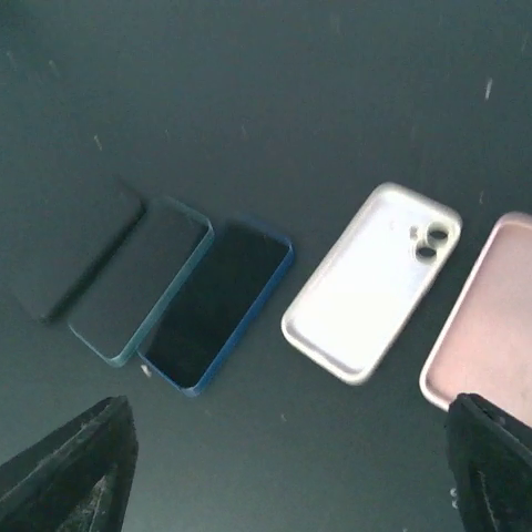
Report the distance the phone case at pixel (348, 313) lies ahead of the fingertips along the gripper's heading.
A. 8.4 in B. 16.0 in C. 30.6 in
A. 8.4 in
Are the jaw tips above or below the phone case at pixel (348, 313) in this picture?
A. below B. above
A. below
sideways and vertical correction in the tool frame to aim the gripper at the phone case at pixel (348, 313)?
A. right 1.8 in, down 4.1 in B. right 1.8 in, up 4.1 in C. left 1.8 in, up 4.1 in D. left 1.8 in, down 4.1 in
A. right 1.8 in, down 4.1 in
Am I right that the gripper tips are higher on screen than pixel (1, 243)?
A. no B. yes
A. no
